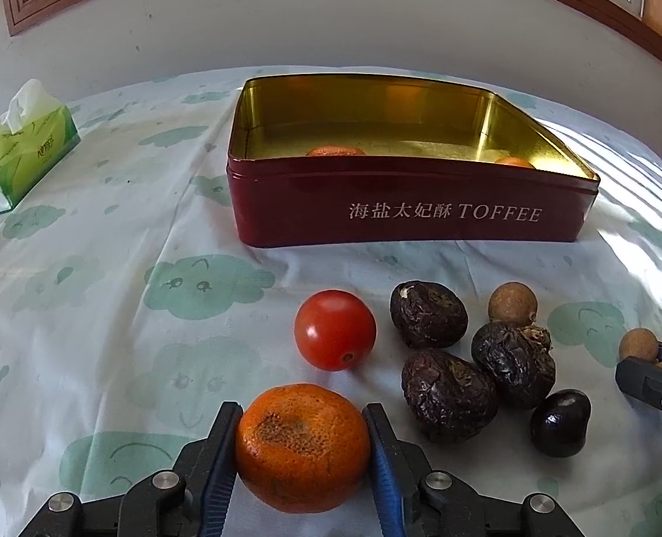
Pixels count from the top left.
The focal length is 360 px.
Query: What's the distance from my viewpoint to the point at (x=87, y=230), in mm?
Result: 203 millimetres
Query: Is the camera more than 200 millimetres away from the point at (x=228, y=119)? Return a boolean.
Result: true
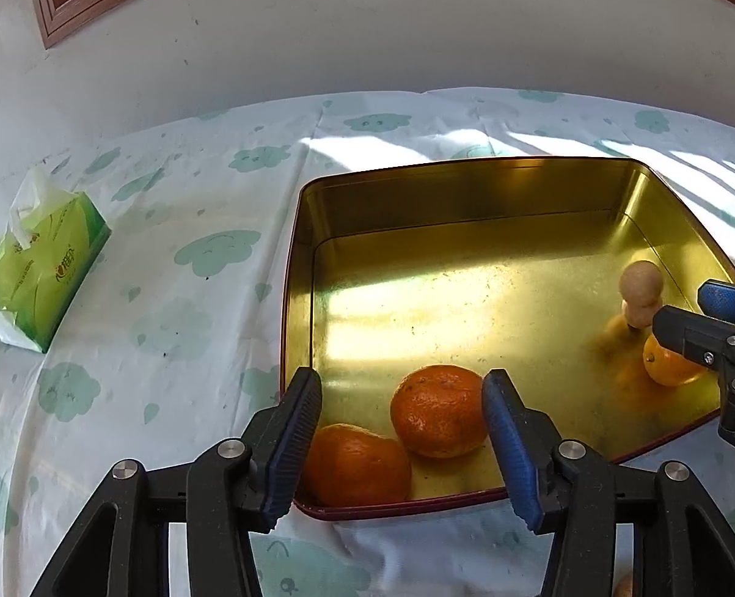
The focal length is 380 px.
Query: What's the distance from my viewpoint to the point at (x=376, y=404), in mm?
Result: 174 millimetres
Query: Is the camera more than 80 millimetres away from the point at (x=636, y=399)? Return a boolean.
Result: true
